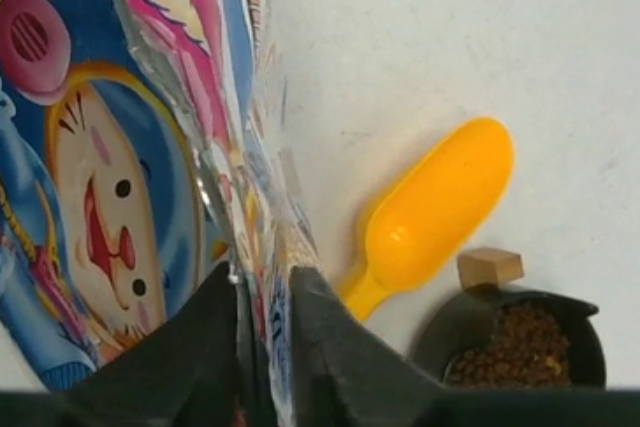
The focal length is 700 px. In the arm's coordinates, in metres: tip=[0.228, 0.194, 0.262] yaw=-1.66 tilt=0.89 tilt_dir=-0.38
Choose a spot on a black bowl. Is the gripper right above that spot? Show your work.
Black bowl: pixel (465, 324)
Where the gripper would land: (121, 209)
Gap right in the image ≈ 0.205 m
Gap up in the image ≈ -0.072 m
Image right, in the arm's axes = (cos(yaw), sin(yaw)) = (cos(-1.66), sin(-1.66)) = (-0.089, -0.996)
Image up, in the arm's axes = (-sin(yaw), cos(yaw)) = (0.996, -0.089)
Move = gap right × image right + gap up × image up = 0.205 × (-0.089, -0.996) + (-0.072) × (0.996, -0.089) = (-0.090, -0.198) m
New position = tip + move = (0.228, 0.194) + (-0.090, -0.198) = (0.138, -0.004) m
Distance to move = √((-0.090)² + (-0.198)²) = 0.217 m
Lined up (within 0.02 m)? 0.217 ≥ 0.02, so no
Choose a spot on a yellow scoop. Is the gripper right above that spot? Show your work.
Yellow scoop: pixel (417, 224)
Where the gripper would land: (121, 209)
Gap right in the image ≈ 0.172 m
Gap up in the image ≈ -0.009 m
Image right, in the arm's axes = (cos(yaw), sin(yaw)) = (cos(-1.66), sin(-1.66)) = (-0.089, -0.996)
Image up, in the arm's axes = (-sin(yaw), cos(yaw)) = (0.996, -0.089)
Move = gap right × image right + gap up × image up = 0.172 × (-0.089, -0.996) + (-0.009) × (0.996, -0.089) = (-0.024, -0.171) m
New position = tip + move = (0.228, 0.194) + (-0.024, -0.171) = (0.204, 0.023) m
Distance to move = √((-0.024)² + (-0.171)²) = 0.173 m
Lined up (within 0.02 m)? 0.173 ≥ 0.02, so no
